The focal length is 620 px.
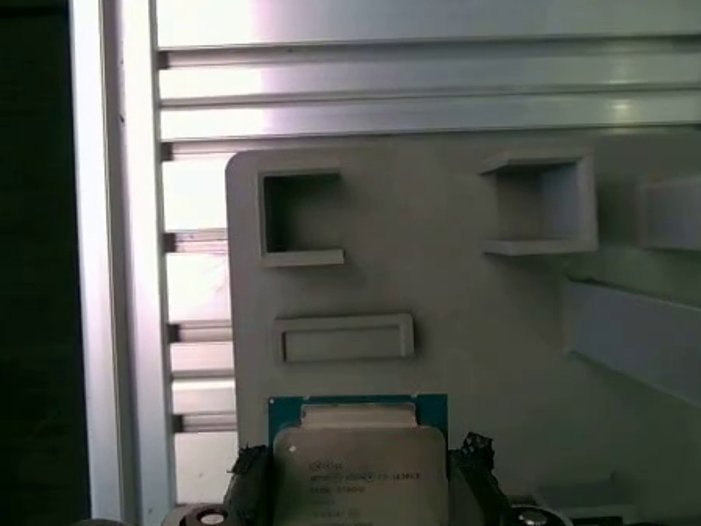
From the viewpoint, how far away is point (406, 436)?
0.505 feet

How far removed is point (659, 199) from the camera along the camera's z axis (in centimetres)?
25.6

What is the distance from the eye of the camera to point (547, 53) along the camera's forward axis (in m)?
0.271

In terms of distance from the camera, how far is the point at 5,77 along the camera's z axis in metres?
1.056

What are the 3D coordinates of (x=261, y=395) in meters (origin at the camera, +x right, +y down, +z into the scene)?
(-0.038, 0.057, 0.267)

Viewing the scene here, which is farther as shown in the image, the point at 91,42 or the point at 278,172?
the point at 91,42

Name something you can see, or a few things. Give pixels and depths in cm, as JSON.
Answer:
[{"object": "cpu", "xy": [358, 494], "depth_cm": 15.4}, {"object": "grey fixture block", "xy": [450, 314], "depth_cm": 26.9}]

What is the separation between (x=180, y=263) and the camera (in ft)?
0.880

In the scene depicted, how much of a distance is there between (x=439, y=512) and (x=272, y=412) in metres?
0.048

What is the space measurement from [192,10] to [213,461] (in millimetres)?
198

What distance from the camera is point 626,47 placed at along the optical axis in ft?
0.893

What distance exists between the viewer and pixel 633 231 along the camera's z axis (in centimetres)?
27.1

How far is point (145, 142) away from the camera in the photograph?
26.3 cm

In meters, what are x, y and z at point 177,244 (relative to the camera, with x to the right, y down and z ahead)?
(-0.077, -0.008, 0.270)

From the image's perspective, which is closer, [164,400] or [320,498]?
[320,498]

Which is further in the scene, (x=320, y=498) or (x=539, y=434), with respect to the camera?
(x=539, y=434)

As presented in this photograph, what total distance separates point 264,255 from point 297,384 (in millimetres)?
69

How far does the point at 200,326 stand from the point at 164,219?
5.0 cm
